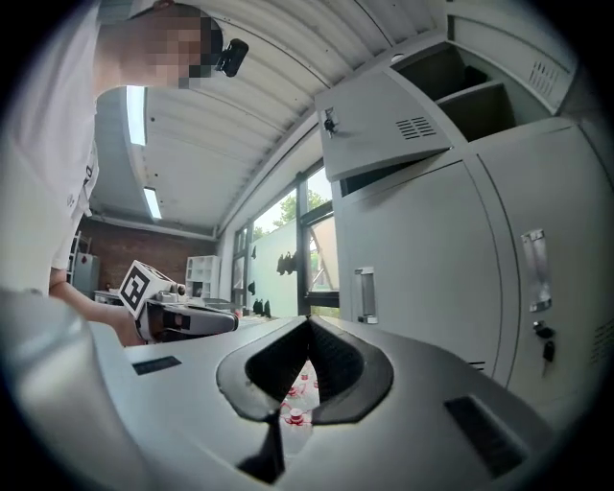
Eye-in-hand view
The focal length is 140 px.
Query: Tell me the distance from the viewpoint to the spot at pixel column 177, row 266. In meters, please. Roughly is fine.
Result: About 3.0 m from the camera.
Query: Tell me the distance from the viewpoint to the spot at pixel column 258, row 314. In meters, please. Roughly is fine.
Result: About 2.1 m from the camera.
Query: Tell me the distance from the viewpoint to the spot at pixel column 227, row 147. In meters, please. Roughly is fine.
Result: About 1.6 m from the camera.
